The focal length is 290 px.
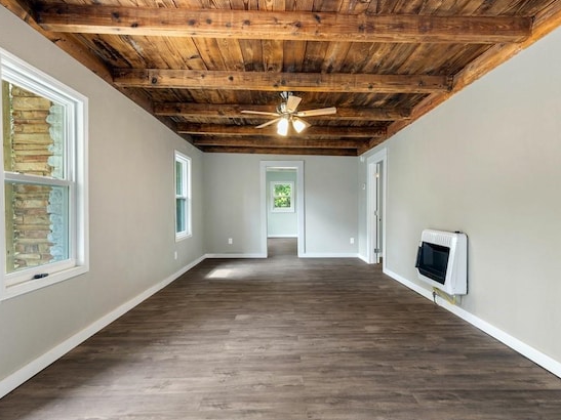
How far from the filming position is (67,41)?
221cm

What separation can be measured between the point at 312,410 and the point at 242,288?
2.44 metres

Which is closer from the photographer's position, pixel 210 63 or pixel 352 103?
pixel 210 63

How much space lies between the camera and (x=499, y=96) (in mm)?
2376

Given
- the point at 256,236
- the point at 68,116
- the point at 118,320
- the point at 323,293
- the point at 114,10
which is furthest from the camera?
the point at 256,236

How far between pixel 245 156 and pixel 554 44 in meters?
4.99

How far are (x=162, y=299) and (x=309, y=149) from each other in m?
4.06

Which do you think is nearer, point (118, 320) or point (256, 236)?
point (118, 320)

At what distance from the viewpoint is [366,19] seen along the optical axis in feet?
6.59

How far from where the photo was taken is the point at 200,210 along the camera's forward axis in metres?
5.95

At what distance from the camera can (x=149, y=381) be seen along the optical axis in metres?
1.86

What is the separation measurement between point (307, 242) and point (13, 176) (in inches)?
199

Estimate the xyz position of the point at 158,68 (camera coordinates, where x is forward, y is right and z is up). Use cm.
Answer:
(288, -121, 141)

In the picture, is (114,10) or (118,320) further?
(118,320)

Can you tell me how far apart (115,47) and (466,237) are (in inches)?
143

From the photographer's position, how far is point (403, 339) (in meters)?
2.42

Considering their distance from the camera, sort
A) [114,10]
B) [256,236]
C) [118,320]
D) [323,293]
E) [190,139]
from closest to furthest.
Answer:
[114,10]
[118,320]
[323,293]
[190,139]
[256,236]

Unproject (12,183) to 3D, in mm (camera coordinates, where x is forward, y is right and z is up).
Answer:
(1848, -1697, 165)

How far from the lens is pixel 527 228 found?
2.12m

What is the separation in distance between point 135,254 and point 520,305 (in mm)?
3644

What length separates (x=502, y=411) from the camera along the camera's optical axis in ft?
5.18

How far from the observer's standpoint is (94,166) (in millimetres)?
2544

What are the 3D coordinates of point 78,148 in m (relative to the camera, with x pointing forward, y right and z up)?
(2.38, -1.65, 0.51)
